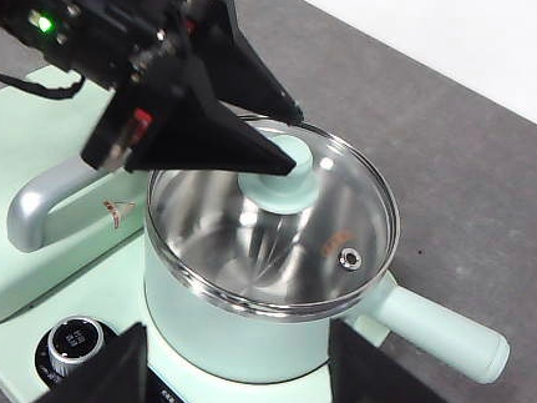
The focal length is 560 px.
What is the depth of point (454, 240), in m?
0.546
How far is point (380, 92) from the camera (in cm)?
69.6
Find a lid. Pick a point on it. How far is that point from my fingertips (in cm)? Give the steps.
Where the fingertips would meet: at (241, 340), depth: about 12.3 cm
Lid: at (292, 218), depth: about 33.3 cm
Forward = object depth - fingertip depth = 33.3 - 12.3 = 21.0 cm
Right of the fingertips: about 3.2 cm
Down from the fingertips: about -2.2 cm
Total distance = sqrt(forward^2 + right^2 + down^2) = sqrt(21.0^2 + 3.2^2 + (-2.2)^2) = 21.4 cm
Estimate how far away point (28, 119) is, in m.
0.452
